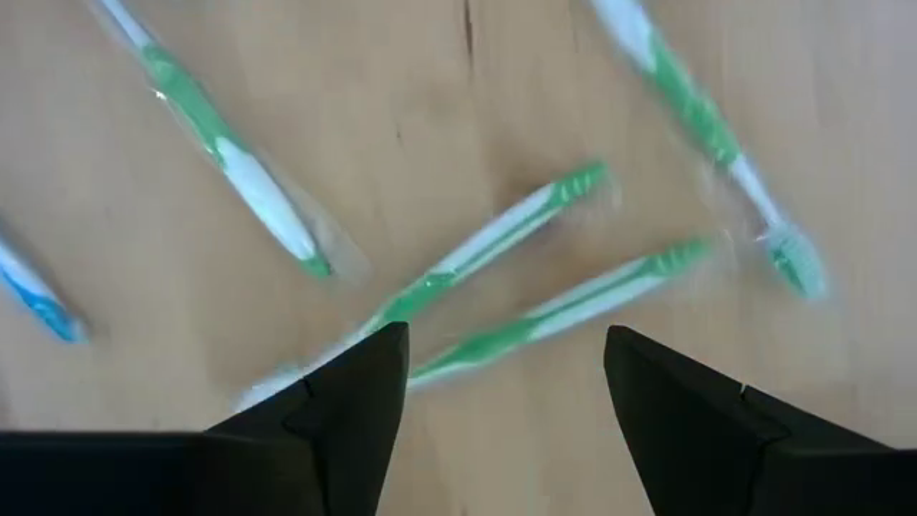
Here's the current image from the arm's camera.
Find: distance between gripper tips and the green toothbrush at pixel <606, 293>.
That's about 3.8 in.
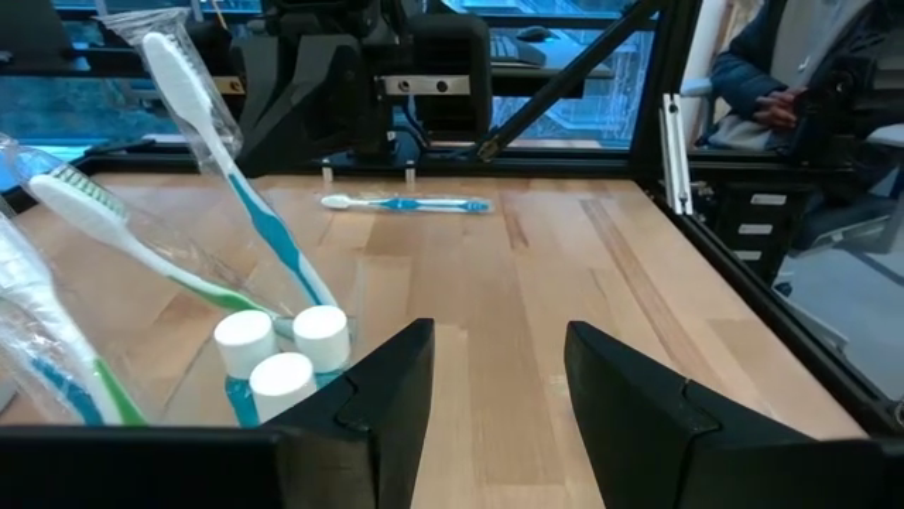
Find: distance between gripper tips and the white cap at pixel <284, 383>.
That's about 3.8 in.
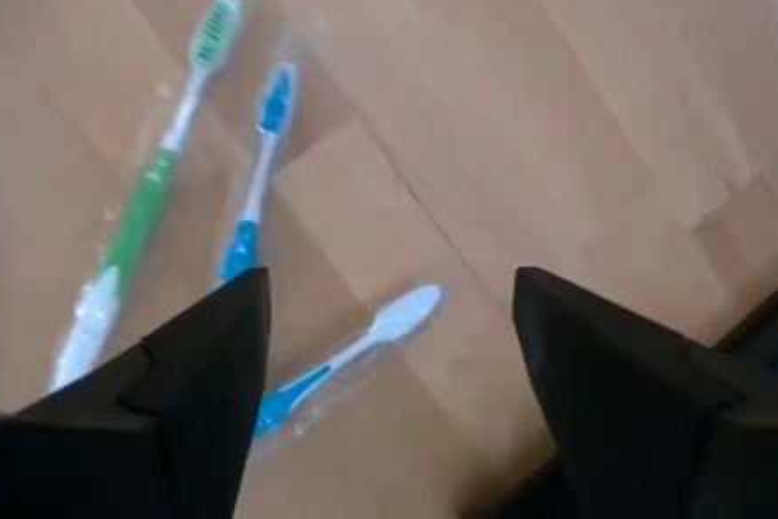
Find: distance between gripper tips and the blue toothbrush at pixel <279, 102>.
That's about 5.7 in.
